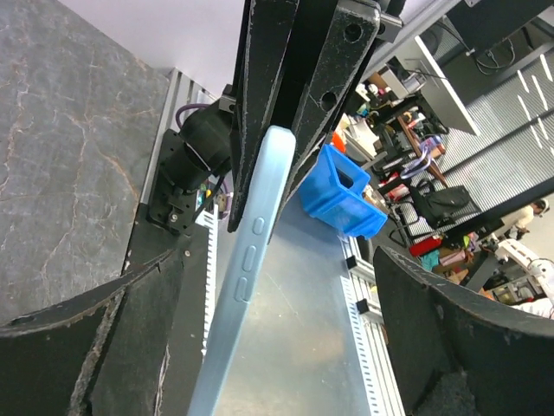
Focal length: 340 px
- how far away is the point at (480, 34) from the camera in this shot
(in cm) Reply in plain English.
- The distance from the camera to the point at (480, 34) is 78.5 centimeters.
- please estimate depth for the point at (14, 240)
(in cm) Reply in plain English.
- From the lens, the point at (14, 240) is about 32.4 centimeters away.
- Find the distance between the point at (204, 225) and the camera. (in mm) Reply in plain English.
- The depth of the point at (204, 225) is 527 millimeters.
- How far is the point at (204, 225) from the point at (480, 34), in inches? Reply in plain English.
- The point at (204, 225) and the point at (480, 34) are 30.5 inches apart.
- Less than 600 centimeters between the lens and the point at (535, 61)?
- yep
